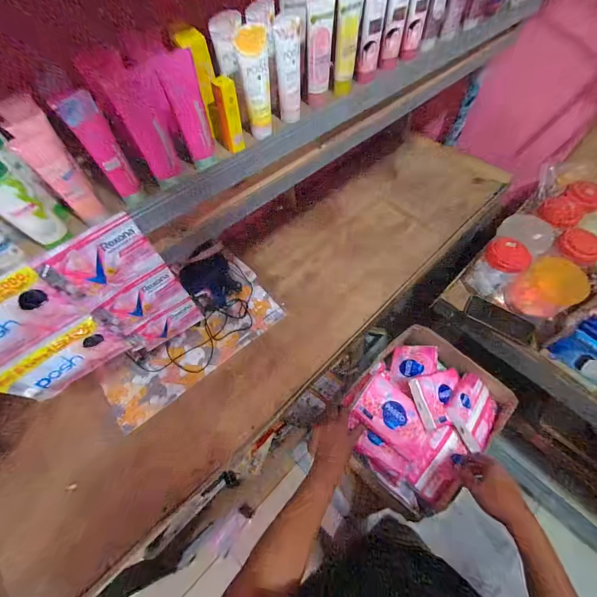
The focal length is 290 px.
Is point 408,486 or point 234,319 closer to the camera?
point 408,486

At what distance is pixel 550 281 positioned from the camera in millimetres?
720

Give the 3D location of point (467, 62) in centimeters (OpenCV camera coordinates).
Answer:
(39.5, -55.4, 68.6)

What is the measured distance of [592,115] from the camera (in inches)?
33.31

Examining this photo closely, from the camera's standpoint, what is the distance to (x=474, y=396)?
2.252ft

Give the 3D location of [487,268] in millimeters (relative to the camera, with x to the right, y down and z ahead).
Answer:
(476, -76, 736)

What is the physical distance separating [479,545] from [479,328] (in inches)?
36.85

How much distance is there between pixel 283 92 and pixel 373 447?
28.26 inches

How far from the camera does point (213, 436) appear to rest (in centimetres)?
71.5

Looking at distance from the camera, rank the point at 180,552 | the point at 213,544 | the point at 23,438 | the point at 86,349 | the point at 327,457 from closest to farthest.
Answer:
1. the point at 86,349
2. the point at 327,457
3. the point at 23,438
4. the point at 180,552
5. the point at 213,544

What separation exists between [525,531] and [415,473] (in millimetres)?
222

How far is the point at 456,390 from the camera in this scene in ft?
2.249

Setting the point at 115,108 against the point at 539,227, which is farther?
the point at 539,227

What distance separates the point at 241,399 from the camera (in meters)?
0.729

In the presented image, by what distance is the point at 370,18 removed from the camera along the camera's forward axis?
0.558 meters

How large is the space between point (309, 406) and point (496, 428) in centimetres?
57.9

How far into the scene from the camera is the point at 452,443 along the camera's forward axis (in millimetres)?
635

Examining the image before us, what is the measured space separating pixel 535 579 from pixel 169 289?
641mm

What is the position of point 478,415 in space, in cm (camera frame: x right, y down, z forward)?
(40.5, 26.3, 65.9)

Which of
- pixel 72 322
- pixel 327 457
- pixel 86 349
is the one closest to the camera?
pixel 72 322

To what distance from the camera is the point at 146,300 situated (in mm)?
421

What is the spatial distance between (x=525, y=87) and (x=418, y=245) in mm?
620

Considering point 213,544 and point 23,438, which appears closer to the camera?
point 23,438
